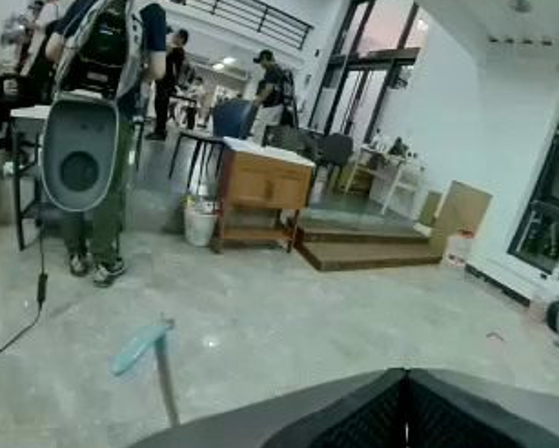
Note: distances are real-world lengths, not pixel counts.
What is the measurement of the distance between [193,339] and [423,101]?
3.924 m

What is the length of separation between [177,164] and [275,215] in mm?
1211

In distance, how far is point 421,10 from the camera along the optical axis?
3897mm

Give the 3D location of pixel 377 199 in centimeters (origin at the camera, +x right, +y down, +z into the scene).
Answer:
(139.6, -37.5, 385.6)

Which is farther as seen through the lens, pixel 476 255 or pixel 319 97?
pixel 319 97

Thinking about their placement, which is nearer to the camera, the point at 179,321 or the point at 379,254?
the point at 179,321

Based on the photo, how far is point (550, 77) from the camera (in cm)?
178.8

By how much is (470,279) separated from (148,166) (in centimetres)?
347.1

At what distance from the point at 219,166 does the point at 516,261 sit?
3348 millimetres

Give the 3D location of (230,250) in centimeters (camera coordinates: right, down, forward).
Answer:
(-36.3, 19.0, 214.9)

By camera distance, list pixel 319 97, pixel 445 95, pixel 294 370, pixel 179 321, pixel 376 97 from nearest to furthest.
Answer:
1. pixel 294 370
2. pixel 179 321
3. pixel 445 95
4. pixel 376 97
5. pixel 319 97

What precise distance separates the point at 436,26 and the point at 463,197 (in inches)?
111.79

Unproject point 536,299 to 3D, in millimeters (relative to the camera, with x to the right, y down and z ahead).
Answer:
(2298, 729, 1729)

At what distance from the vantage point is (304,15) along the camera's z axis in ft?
20.979

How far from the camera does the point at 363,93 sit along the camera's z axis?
200.89 inches

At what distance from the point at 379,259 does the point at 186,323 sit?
1.632 m

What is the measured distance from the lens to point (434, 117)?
3.216 meters

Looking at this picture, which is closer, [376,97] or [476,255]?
[476,255]

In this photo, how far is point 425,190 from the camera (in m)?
3.253

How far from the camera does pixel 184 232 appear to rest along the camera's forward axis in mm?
2147

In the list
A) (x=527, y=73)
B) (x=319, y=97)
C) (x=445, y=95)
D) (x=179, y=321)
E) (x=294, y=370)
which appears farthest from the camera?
(x=319, y=97)

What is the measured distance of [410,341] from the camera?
1397 millimetres

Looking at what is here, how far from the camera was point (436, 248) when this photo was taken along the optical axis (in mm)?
2925
